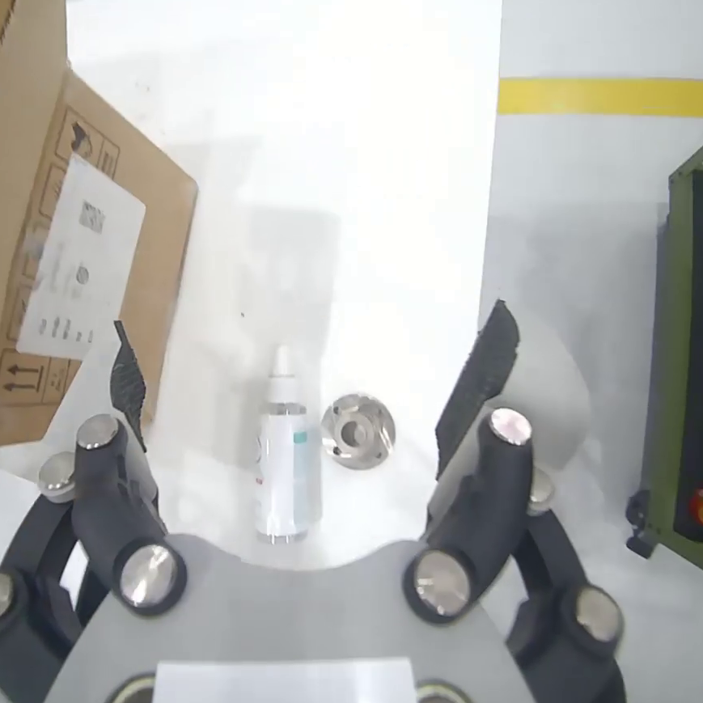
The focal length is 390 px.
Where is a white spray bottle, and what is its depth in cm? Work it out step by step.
Position in the image: (286, 459)
Opposite edges: (283, 541), (290, 350)
Apparent size = sqrt((290 - 283)^2 + (541 - 350)^2) = 191 px
Real size: about 13.9 cm
Depth = focal length * real size / apparent size = 390 * 13.9 / 191 = 28.4 cm
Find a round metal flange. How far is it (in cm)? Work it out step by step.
Position in the image: (359, 433)
Opposite edges: (343, 395), (376, 466)
Apparent size = sqrt((376 - 343)^2 + (466 - 395)^2) = 78 px
Real size: about 5.6 cm
Depth = focal length * real size / apparent size = 390 * 5.6 / 78 = 28.0 cm
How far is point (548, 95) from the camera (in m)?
0.882
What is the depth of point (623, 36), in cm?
86.0
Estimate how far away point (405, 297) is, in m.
0.302
